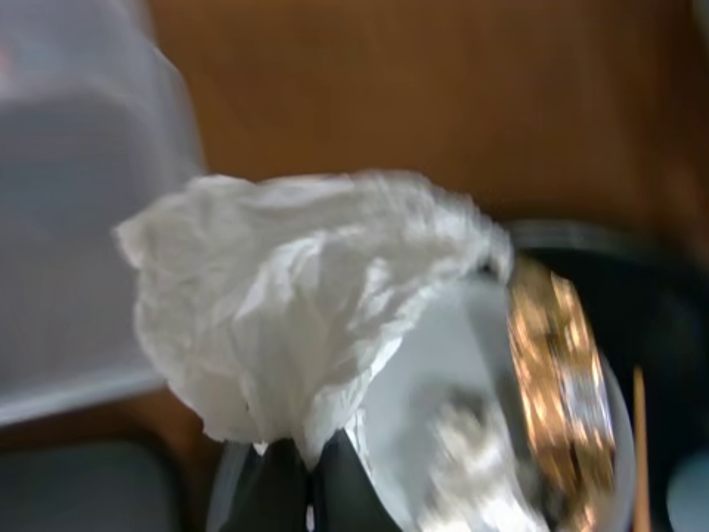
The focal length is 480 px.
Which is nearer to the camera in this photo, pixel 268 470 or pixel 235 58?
pixel 268 470

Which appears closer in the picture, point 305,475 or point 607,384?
point 305,475

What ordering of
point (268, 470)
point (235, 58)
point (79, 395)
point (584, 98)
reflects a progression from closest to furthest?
point (268, 470) → point (79, 395) → point (235, 58) → point (584, 98)

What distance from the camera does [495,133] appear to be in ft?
0.91

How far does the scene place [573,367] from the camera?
24.8 centimetres

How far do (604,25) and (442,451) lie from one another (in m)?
0.26

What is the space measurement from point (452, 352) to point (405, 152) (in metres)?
0.11

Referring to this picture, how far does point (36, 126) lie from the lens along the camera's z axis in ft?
0.81

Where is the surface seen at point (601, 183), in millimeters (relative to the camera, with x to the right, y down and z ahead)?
(139, -46, 282)

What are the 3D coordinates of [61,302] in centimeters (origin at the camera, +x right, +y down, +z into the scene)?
(-15.5, 1.9, 24.1)

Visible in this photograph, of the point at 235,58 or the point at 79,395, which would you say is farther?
the point at 235,58

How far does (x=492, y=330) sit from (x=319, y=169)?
127 millimetres

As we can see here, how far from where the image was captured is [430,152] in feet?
0.89

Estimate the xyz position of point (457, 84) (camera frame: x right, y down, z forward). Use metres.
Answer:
(0.057, -0.102, 0.276)

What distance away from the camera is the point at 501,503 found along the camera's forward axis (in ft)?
0.80

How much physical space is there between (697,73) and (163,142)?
1.011ft

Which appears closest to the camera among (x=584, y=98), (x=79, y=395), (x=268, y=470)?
(x=268, y=470)

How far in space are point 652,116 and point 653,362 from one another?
14.0 centimetres

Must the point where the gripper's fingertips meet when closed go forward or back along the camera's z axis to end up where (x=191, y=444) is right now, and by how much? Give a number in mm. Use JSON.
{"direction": "forward", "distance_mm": 152}

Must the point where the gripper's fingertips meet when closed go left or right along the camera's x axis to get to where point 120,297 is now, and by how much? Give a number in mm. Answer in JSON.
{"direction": "left", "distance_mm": 114}

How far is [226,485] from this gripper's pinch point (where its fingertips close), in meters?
0.18

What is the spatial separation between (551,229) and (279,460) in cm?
24.2

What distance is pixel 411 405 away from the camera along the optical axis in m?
0.26

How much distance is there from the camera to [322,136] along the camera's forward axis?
0.27 m

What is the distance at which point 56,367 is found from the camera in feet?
0.79

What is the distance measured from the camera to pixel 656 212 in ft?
0.93

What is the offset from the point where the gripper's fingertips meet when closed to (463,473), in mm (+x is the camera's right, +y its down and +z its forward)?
(63, 71, 153)
